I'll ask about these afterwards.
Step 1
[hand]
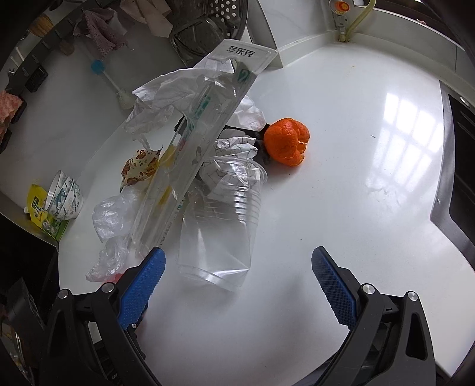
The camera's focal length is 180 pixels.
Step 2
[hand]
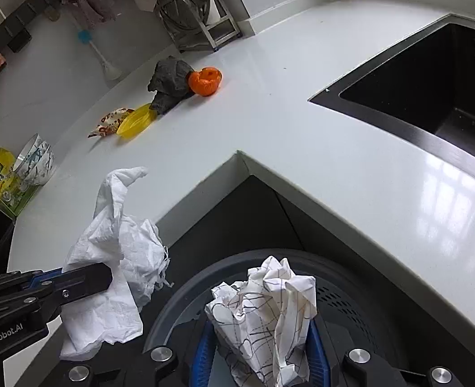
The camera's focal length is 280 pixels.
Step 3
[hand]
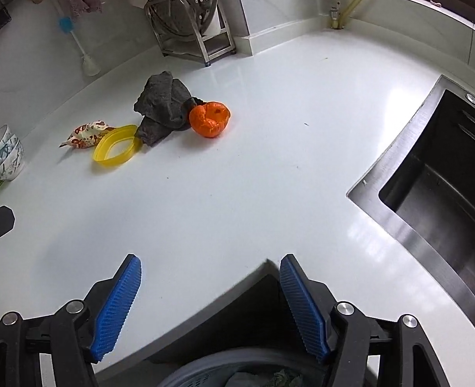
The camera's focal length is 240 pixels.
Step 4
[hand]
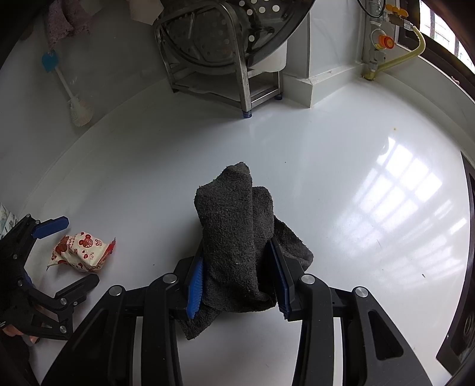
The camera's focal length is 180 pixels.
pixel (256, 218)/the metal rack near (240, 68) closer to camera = pixel (256, 218)
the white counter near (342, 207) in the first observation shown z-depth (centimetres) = 13.8
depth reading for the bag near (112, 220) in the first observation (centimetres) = 17.0
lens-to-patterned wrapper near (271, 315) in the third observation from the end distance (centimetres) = 8.7
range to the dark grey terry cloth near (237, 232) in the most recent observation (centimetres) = 8.9
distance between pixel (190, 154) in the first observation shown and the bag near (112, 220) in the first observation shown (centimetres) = 12.4
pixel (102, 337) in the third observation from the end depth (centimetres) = 14.2
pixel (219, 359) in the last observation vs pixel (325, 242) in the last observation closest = pixel (219, 359) in the last observation
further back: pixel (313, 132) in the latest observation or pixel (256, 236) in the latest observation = pixel (313, 132) in the latest observation
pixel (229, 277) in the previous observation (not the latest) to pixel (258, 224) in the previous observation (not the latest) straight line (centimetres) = 5.4
